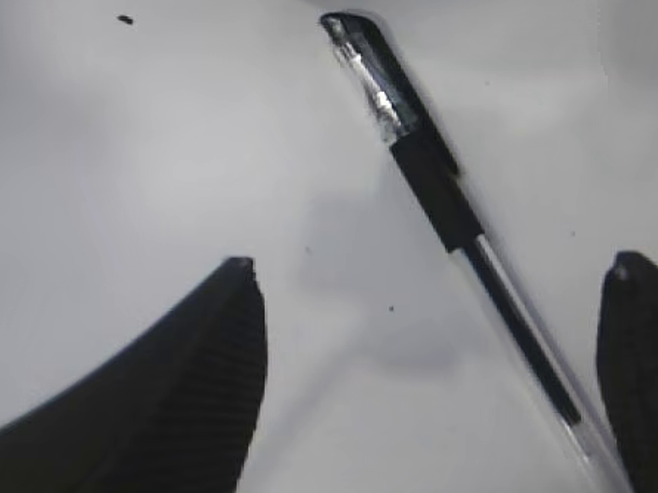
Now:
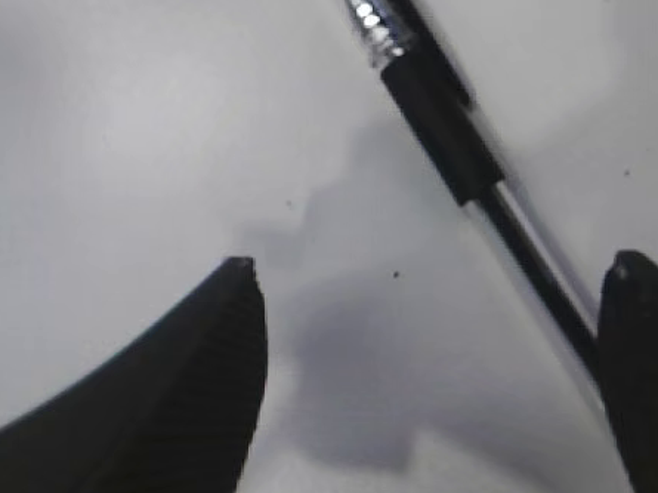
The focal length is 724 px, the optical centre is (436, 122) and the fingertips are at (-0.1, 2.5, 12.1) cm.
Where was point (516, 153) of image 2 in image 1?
[494, 215]
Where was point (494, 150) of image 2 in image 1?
[476, 210]
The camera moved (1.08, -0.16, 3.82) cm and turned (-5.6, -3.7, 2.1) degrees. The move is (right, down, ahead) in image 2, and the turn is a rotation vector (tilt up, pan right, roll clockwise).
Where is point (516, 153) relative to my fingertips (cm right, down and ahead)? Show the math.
Same point in image 1: (494, 215)
Lens distortion: small
With the camera's turn undone = (494, 215) rotated by (5.6, 3.7, -2.1) degrees = (543, 141)
Disparity in x = 543 - 516 = 27 px
Pixels from centre = 543 - 436 = 107 px
Depth = (focal length × move right - pixels from centre × move ahead) / disparity = (724 × 1.08 - 107 × 3.82) / 27 = (781.92 - 408.74) / 27 = 373.18 / 27 = 13.8 cm
Right of the camera = (x - centre x) × depth / focal length = (516 - 436) × 13.8 / 724 = 1.5 cm
Down from the camera = (y - centre y) × depth / focal length = (153 - 122) × 13.8 / 724 = 0.6 cm
From the fingertips = (right, down, depth) - fingertips = (1.5, 0.6, 13.8) - (-0.1, 2.5, 12.1) = (1.6, -1.9, 1.7) cm
Between the fingers? no
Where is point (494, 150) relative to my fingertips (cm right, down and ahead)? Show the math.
Same point in image 1: (476, 210)
Lens distortion: small
With the camera's turn undone = (476, 210) rotated by (5.6, 3.7, -2.1) degrees = (525, 137)
Disparity in x = 525 - 494 = 31 px
Pixels from centre = 525 - 436 = 89 px
Depth = (focal length × move right - pixels from centre × move ahead) / disparity = (724 × 1.08 - 89 × 3.82) / 31 = (781.92 - 339.98) / 31 = 441.94 / 31 = 14.3 cm
Right of the camera = (x - centre x) × depth / focal length = (494 - 436) × 14.3 / 724 = 1.1 cm
Down from the camera = (y - centre y) × depth / focal length = (150 - 122) × 14.3 / 724 = 0.6 cm
From the fingertips = (right, down, depth) - fingertips = (1.1, 0.6, 14.3) - (-0.1, 2.5, 12.1) = (1.2, -1.9, 2.2) cm
Between the fingers? no
